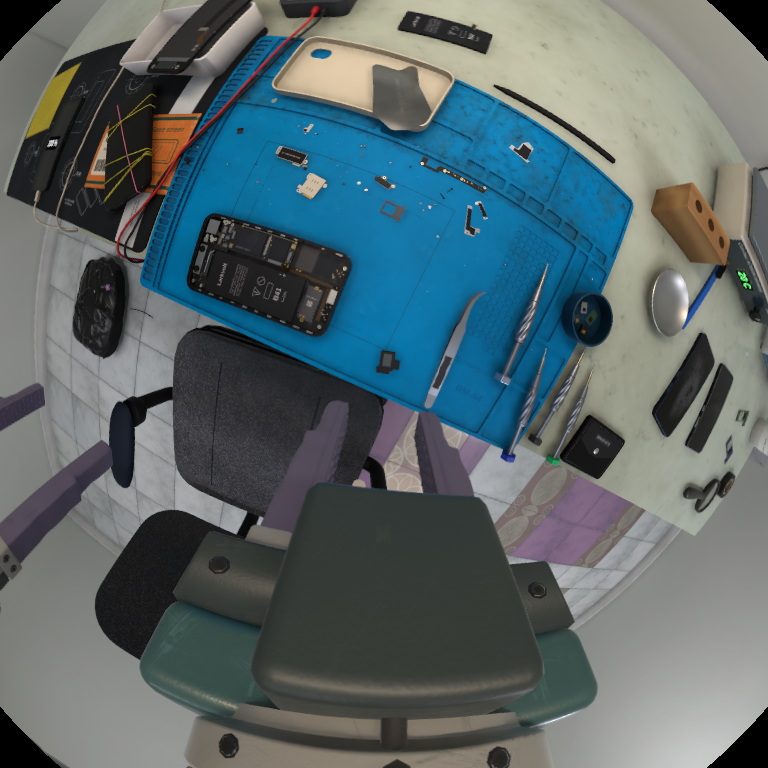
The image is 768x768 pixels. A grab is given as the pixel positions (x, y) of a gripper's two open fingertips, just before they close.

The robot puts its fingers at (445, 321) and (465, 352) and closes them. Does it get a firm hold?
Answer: No

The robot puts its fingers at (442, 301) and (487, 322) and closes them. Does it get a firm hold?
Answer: Yes

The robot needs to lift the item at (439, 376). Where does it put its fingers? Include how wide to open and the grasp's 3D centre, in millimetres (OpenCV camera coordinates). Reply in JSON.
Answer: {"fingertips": [[439, 330], [472, 343]], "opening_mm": 33, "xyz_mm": [63, -41, 255]}

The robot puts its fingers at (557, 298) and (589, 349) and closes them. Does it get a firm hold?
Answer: Yes

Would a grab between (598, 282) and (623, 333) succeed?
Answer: No

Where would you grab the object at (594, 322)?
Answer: [[575, 353], [587, 280]]

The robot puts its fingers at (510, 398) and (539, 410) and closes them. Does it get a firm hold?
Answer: Yes

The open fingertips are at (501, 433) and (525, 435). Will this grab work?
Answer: Yes

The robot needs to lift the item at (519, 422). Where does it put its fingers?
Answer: [[510, 404], [537, 411]]

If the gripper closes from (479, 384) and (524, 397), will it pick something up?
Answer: No

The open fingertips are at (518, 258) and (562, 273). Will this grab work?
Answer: No

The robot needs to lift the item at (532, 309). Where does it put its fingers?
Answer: [[509, 315], [537, 328]]

